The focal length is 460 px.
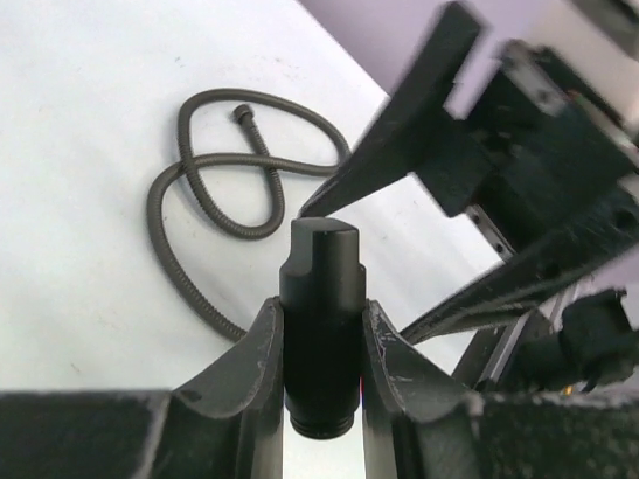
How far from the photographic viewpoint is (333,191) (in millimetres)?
236

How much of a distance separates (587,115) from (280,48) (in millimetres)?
594

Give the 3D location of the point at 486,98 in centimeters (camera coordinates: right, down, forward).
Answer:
(8.2, -6.9, 22.2)

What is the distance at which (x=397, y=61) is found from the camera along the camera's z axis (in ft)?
2.69

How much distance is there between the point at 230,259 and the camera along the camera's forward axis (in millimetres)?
440

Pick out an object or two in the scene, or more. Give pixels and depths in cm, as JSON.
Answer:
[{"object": "short black cylindrical fitting", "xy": [323, 300], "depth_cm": 12.7}, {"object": "hose", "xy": [219, 182], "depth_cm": 48.6}]

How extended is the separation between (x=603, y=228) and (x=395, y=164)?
0.11 meters

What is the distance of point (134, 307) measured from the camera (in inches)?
14.60

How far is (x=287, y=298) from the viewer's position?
0.13m

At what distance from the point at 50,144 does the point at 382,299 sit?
0.36 meters

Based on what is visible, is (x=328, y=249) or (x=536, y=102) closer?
(x=328, y=249)

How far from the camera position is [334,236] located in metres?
0.12

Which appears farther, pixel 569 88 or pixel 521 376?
pixel 521 376

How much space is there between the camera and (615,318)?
17.98 inches

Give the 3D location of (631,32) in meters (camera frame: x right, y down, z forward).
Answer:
(0.112, -0.075, 0.161)

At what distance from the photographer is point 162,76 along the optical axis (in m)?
0.53

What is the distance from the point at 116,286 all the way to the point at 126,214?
0.241 feet
